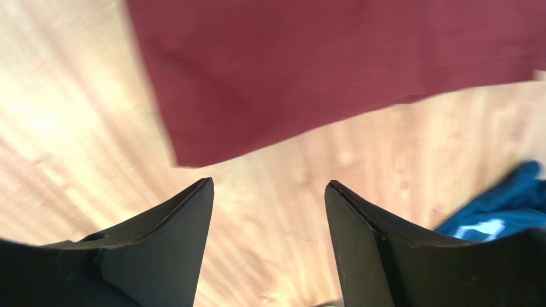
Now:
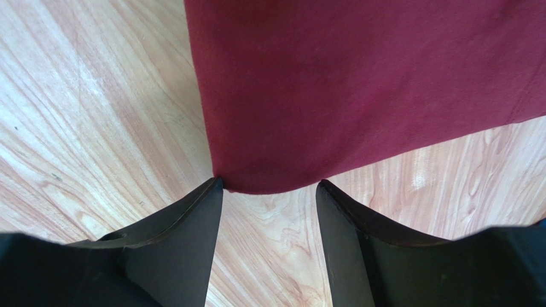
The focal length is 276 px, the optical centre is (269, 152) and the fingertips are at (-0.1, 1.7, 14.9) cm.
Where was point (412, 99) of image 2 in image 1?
[306, 85]
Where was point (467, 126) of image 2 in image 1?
[361, 106]
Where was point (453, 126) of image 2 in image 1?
[347, 105]
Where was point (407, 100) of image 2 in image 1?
[303, 86]
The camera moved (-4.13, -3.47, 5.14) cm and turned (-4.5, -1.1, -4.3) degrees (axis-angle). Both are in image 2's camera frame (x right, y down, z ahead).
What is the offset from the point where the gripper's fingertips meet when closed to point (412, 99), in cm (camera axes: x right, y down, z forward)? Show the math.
Match in image 1: (306, 85)
Lens distortion: small
With the camera's turn undone = (306, 85) rotated by (4.5, 1.1, 4.3) degrees = (318, 65)
Shift in x = 318 − 412 = -94 px
Pixels from centre = 318 − 269 = 49 px
Depth = (focal length × move right − pixels from centre × move ahead) ÷ shift = (276 × (-4.13) − 49 × 5.14) ÷ (-94) = (-1139.88 − 251.86) ÷ (-94) = -1391.74 ÷ (-94) = 14.8 cm
Right of the camera = (x − centre x) × depth ÷ focal length = (412 − 269) × 14.8 ÷ 276 = 7.7 cm
Down from the camera = (y − centre y) × depth ÷ focal length = (99 − 152) × 14.8 ÷ 276 = -2.8 cm
Offset = (right, down, depth) − fingertips = (7.7, -2.8, 14.8) − (-0.1, 1.7, 14.9) = (7.8, -4.5, -0.1) cm
Would the fingertips close on that exact spot? no
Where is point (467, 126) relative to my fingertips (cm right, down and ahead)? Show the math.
Match in image 1: (361, 106)
Lens distortion: small
With the camera's turn undone = (361, 106) rotated by (4.5, 1.1, 4.3) degrees = (372, 90)
Shift in x = 372 − 467 = -95 px
Pixels from centre = 372 − 269 = 103 px
Depth = (focal length × move right − pixels from centre × move ahead) ÷ shift = (276 × (-4.13) − 103 × 5.14) ÷ (-95) = (-1139.88 − 529.42) ÷ (-95) = -1669.3 ÷ (-95) = 17.6 cm
Right of the camera ≈ 12.8 cm
Down from the camera ≈ -1.7 cm
Offset = (right, down, depth) − fingertips = (12.8, -1.7, 17.6) − (-0.1, 1.7, 14.9) = (12.9, -3.4, 2.7) cm
Would the fingertips close on that exact spot? no
